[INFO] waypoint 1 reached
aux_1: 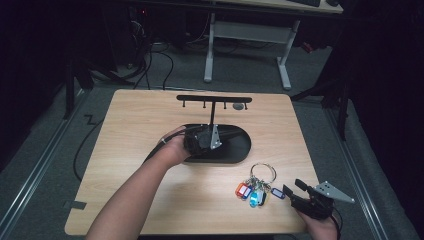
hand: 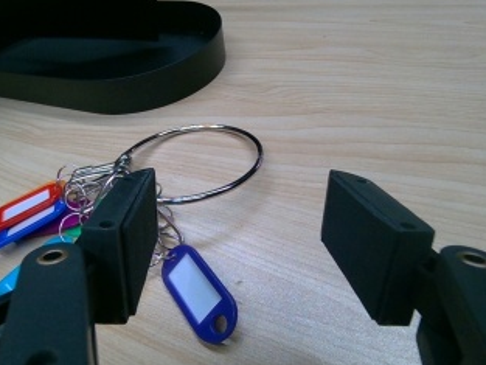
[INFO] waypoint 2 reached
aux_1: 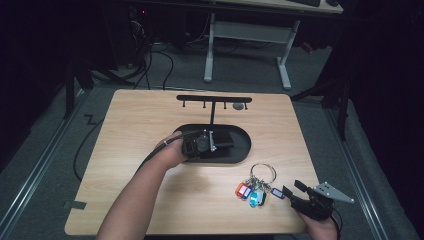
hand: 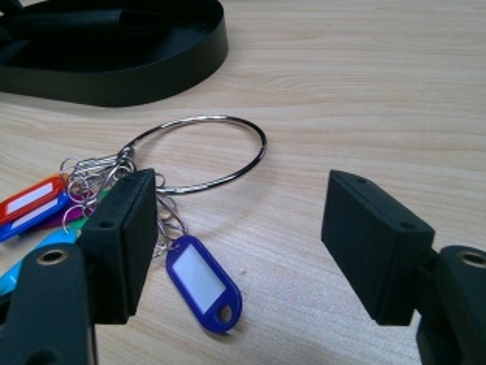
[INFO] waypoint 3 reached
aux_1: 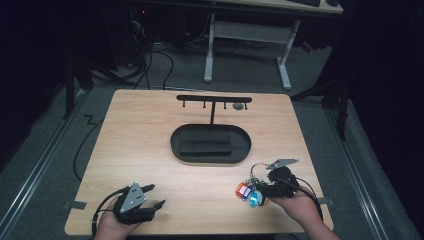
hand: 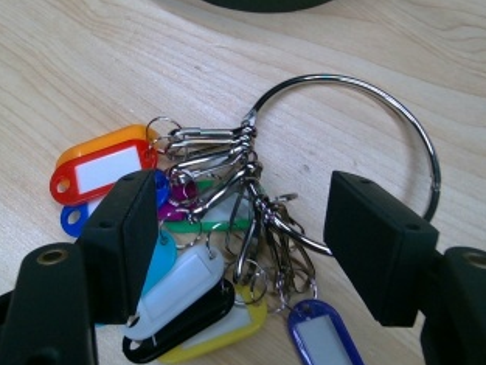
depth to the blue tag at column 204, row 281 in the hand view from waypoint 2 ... 13.9 centimetres.
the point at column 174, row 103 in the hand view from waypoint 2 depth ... 25.2 centimetres.
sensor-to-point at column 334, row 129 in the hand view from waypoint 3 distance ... 16.2 centimetres.
